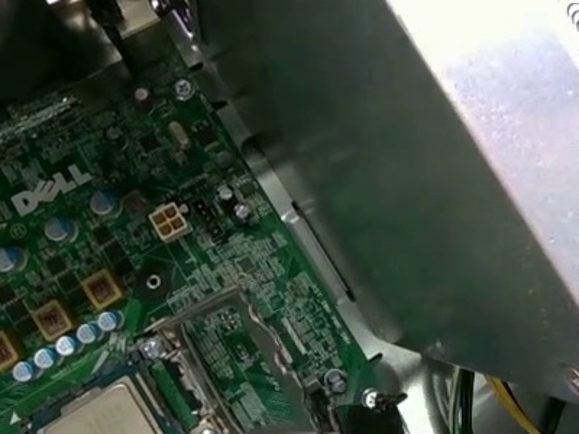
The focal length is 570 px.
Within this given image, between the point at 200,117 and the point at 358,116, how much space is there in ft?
0.39

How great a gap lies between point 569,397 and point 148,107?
6.76 inches

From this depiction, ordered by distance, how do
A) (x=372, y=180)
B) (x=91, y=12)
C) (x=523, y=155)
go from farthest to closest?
(x=91, y=12) > (x=372, y=180) > (x=523, y=155)

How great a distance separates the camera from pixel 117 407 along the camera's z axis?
7.59 inches

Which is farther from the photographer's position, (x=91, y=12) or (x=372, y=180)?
(x=91, y=12)

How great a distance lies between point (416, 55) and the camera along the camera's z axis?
0.07 m

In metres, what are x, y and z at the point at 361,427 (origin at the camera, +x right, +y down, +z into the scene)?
(0.017, 0.050, 0.135)

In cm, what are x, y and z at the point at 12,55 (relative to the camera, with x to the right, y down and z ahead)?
(-6.9, -4.0, 14.8)

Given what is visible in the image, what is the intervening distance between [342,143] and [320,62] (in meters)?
0.02

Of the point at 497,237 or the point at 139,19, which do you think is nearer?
the point at 497,237

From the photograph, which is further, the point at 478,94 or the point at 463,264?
the point at 463,264

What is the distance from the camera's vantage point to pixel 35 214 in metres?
0.21

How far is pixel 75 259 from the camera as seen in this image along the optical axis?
205 mm

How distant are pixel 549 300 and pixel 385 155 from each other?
41 mm

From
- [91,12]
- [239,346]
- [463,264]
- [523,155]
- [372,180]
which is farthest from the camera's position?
[239,346]

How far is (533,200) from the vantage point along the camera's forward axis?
72mm

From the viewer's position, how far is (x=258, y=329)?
207 millimetres

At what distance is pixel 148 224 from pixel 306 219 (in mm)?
57

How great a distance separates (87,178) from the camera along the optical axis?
0.685ft

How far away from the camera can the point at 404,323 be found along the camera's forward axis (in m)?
0.17

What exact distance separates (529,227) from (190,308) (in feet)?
0.50

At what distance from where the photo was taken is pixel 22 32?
0.14 meters

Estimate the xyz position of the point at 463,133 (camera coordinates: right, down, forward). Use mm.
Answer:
(23, -11, 75)
